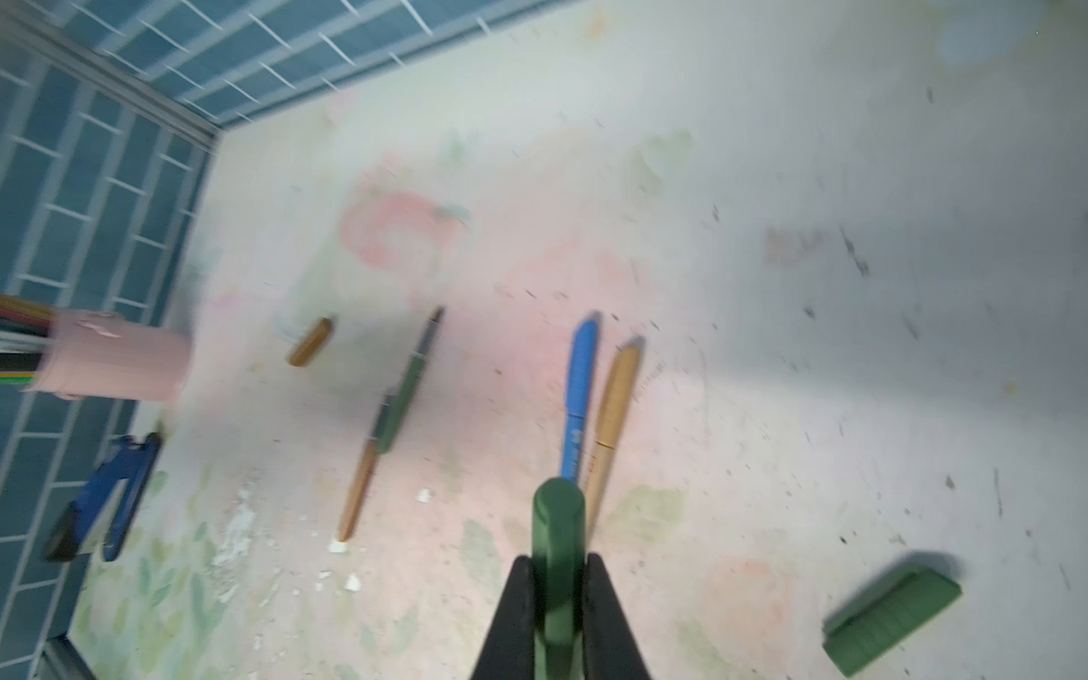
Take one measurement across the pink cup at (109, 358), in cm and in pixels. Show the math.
Actual size ≈ 9.3 cm
Edges: (106, 396), (113, 313)
Size in pixels = √((113 - 106)² + (396 - 313)²) = 83 px
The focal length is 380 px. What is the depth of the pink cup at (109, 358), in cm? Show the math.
Depth = focal length · actual size / size in pixels = 380 · 9.3 / 83 = 42.6 cm
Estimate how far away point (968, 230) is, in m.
0.183
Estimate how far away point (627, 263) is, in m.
0.256
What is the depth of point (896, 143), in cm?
20.3
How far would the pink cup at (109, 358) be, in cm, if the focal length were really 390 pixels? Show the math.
Depth = focal length · actual size / size in pixels = 390 · 9.3 / 83 = 43.7 cm
